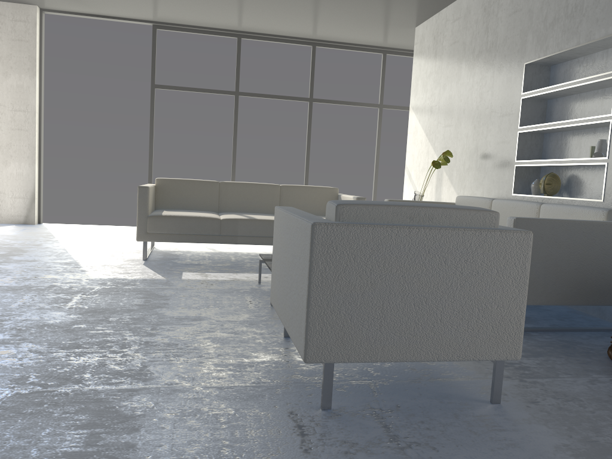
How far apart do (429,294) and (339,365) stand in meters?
0.58

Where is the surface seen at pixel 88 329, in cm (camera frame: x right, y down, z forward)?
(-97, 44, 237)

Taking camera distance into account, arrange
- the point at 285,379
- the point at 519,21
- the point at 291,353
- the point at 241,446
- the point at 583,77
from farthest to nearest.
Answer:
1. the point at 519,21
2. the point at 583,77
3. the point at 291,353
4. the point at 285,379
5. the point at 241,446

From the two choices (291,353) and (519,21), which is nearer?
(291,353)

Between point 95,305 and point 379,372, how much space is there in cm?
157

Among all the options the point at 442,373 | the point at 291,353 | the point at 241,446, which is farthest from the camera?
the point at 291,353

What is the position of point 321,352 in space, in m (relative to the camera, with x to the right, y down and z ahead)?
(0.05, 0.38, 1.63)

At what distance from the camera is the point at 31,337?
7.24 feet

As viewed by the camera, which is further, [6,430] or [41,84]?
[41,84]

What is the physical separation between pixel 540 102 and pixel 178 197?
3.10 meters

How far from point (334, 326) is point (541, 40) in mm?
3129

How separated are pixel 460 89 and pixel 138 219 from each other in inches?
122

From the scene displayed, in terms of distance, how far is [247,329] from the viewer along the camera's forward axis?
2496 millimetres

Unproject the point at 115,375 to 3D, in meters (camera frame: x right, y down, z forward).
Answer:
(-0.67, 0.51, 1.85)

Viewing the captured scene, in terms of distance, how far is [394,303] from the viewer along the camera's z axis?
65.5 inches

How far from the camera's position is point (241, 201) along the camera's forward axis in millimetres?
4914

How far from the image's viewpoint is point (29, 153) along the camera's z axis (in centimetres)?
615

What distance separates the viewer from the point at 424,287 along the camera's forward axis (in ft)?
5.51

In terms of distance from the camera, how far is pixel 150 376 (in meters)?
1.87

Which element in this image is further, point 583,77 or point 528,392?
point 583,77

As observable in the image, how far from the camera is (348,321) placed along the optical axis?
5.38ft

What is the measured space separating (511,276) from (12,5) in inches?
251

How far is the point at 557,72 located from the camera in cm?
392
